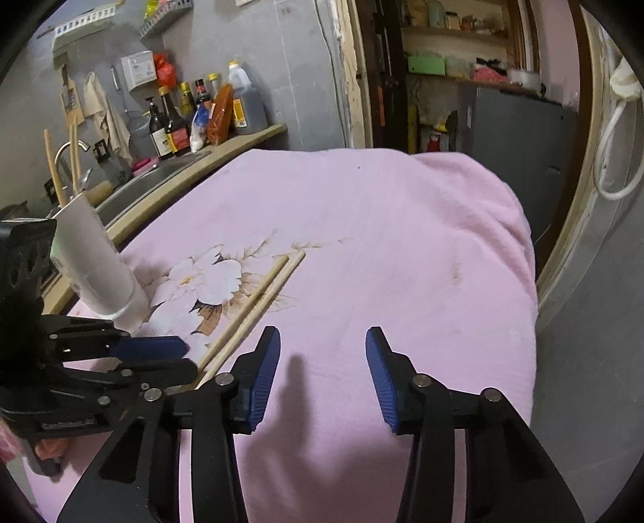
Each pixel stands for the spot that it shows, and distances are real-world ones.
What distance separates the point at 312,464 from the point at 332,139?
739 millimetres

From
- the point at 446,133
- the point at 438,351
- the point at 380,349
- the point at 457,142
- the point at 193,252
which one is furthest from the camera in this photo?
the point at 446,133

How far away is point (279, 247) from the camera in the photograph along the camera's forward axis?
0.735 feet

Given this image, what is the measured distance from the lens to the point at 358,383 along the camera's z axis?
12.7 cm

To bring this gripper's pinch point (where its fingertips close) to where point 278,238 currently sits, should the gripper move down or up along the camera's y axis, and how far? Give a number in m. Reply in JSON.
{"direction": "up", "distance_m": 0.065}

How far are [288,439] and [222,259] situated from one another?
171 mm

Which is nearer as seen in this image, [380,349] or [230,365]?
[380,349]

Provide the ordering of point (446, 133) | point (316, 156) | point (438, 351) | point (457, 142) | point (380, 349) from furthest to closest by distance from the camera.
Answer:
point (446, 133) > point (457, 142) > point (316, 156) > point (438, 351) > point (380, 349)

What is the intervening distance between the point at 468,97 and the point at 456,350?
3.595 feet

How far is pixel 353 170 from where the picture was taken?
30.0cm

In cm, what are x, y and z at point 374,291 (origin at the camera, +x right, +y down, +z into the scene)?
(3.9, 1.6, 17.2)

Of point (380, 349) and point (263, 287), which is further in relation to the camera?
point (263, 287)

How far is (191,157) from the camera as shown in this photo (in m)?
0.589

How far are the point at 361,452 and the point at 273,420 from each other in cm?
5.1

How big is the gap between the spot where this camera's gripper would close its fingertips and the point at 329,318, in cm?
3.4

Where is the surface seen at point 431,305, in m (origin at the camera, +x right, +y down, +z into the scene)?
(0.074, 0.025, 0.151)

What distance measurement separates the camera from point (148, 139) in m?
0.697

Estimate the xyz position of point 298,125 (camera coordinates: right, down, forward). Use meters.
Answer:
(-0.063, -0.438, 0.665)

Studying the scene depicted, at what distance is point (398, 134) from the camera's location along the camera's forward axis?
123.7 cm

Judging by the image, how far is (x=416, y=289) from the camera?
0.165 m

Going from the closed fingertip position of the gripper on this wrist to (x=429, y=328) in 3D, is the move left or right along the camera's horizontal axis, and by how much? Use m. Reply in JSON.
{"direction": "right", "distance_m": 0.068}

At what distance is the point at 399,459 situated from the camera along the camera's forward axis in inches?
3.57

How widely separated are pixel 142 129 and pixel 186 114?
0.713 feet

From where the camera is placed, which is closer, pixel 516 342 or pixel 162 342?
pixel 516 342

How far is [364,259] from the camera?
196mm

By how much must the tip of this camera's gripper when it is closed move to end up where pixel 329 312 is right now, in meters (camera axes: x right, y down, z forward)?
(0.006, -0.007, 0.037)

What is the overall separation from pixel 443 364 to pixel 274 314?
0.388 feet
